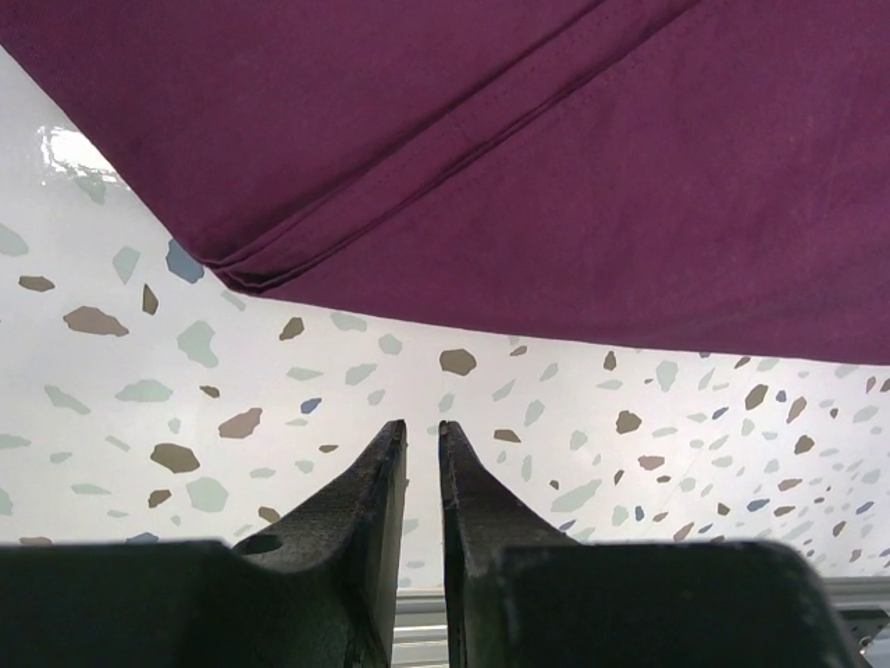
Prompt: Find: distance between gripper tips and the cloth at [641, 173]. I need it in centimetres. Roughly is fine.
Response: 15

